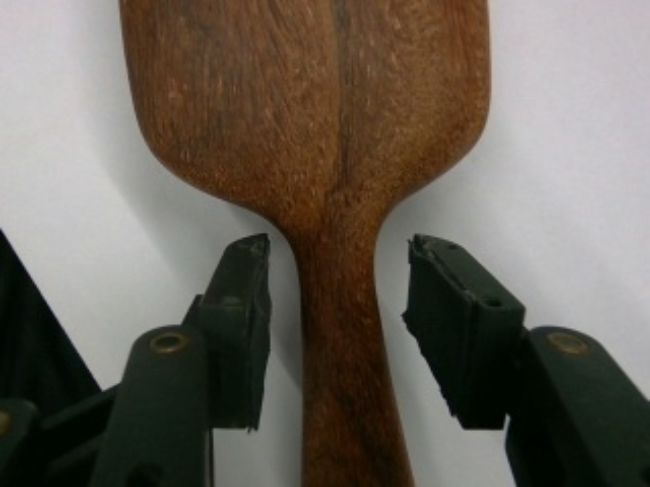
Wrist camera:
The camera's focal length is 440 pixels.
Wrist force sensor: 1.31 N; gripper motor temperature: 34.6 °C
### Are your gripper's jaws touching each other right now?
No, they're apart.

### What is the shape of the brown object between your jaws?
It has a broad, flat head with rounded corners that narrows into a slender handle.

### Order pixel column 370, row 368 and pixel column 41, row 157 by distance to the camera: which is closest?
pixel column 370, row 368

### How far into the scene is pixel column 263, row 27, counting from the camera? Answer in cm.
7.5

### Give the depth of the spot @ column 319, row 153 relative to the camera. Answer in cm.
9.3

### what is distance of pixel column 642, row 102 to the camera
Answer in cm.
14.6

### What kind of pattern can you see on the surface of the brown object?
Wood grain

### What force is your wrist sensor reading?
My wrist force sensor reads 1.31 N.

